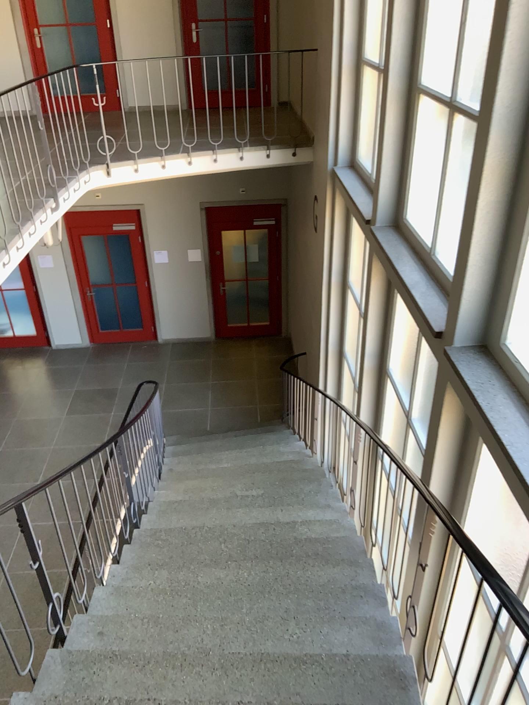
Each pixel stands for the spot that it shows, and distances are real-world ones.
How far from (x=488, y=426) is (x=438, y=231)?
4.68 feet

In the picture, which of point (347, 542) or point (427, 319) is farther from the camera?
point (347, 542)

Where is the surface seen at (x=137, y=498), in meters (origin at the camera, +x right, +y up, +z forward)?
(-0.99, -1.21, 4.65)

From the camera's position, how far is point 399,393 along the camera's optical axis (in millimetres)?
4246

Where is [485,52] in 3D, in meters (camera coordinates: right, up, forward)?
(0.90, 1.19, 2.39)

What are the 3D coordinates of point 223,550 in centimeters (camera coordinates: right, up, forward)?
(-26, -135, 385)

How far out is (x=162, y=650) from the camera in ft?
8.85

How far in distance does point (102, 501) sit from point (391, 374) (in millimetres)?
2168

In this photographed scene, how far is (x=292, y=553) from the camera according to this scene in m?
3.78

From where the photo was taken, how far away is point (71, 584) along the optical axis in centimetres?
296

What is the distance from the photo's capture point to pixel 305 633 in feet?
9.32

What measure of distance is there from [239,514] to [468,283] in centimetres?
270

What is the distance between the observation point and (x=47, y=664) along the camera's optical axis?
2.52m

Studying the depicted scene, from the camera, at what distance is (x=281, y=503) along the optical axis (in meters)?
4.73

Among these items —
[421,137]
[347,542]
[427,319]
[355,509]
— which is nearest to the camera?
[427,319]

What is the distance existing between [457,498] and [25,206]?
351cm

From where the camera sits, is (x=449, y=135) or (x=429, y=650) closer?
(x=429, y=650)

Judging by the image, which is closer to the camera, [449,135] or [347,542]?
[449,135]

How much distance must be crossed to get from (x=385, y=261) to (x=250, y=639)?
2.44 metres

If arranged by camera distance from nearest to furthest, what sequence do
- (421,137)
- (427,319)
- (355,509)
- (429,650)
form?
(429,650)
(427,319)
(421,137)
(355,509)

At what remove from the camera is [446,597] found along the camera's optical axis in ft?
7.17

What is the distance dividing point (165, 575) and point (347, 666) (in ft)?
4.37

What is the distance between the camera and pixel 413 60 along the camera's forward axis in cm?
369
